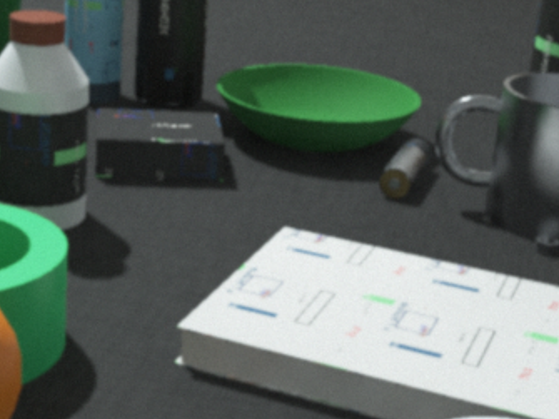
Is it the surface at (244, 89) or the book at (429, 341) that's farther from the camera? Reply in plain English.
The surface at (244, 89) is further away.
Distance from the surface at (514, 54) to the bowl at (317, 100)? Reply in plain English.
Best guess: 334 mm.
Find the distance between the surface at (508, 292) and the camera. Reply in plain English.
Close to 606 mm.
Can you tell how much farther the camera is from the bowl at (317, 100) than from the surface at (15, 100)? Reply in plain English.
Close to 278 mm.
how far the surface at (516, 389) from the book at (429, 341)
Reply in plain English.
roughly 51 mm
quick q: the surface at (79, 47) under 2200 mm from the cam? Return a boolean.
true
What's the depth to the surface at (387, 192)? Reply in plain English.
Approximately 774 mm.
